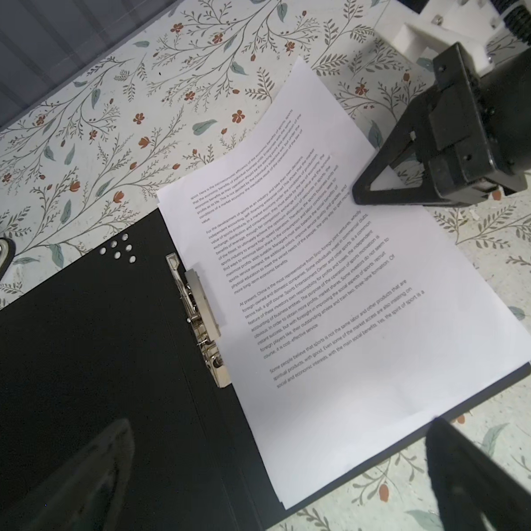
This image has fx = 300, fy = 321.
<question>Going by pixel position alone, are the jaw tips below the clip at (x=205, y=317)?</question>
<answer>Yes.</answer>
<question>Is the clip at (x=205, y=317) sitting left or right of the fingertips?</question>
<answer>Left.</answer>
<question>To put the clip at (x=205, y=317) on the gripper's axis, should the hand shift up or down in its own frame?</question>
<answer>Down.</answer>
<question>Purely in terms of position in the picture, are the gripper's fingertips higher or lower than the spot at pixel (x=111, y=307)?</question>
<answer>Lower.</answer>
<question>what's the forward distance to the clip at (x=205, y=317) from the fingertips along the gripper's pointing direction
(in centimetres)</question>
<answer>16.4 centimetres.</answer>
